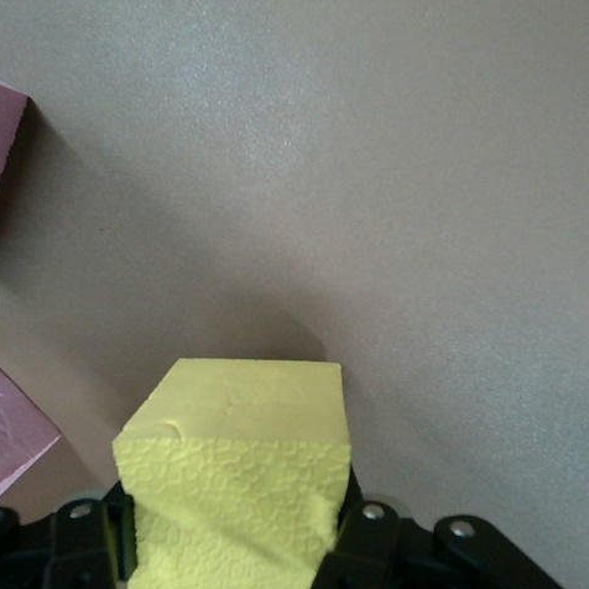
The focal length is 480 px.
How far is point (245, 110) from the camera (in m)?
0.171
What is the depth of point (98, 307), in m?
0.190
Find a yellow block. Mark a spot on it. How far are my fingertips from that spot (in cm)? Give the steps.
Where the fingertips would meet: at (246, 483), depth ≈ 16.4 cm
Yellow block: at (232, 457), depth ≈ 11.7 cm
Forward = object depth − fingertip depth = 11.7 − 16.4 = -4.7 cm
Right of the fingertips ≈ 0.0 cm
Down from the fingertips ≈ -2.5 cm
Distance = √(forward² + right² + down²) = √((-4.7)² + 0.0² + (-2.5)²) = 5.3 cm
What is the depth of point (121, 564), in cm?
12.0
